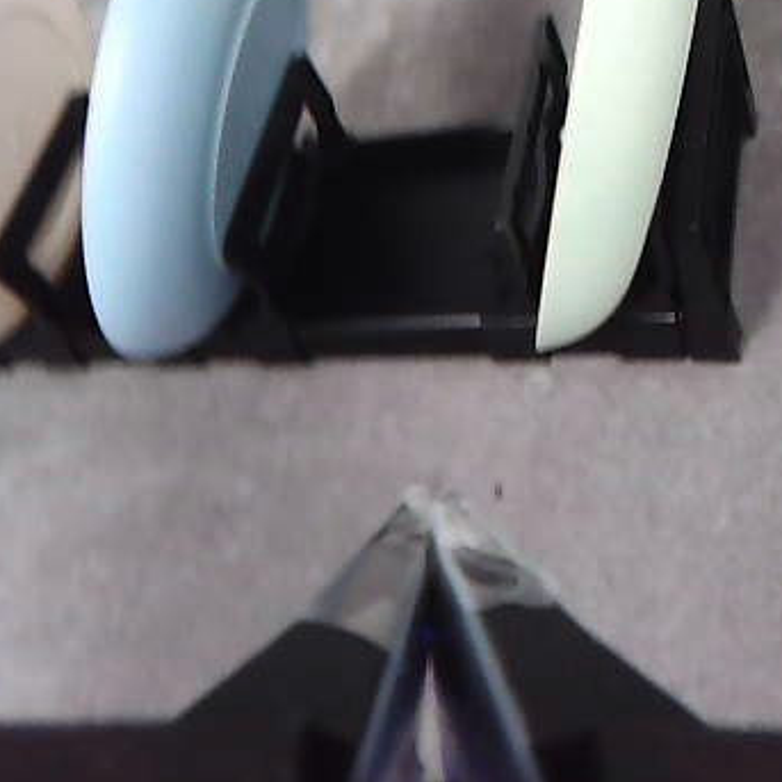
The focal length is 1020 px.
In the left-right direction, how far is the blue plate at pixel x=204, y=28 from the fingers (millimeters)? 69mm to the left
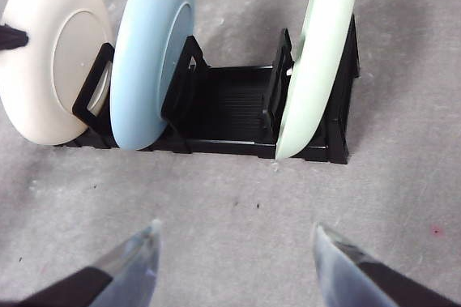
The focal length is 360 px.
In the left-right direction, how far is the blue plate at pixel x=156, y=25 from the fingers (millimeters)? 64mm to the left
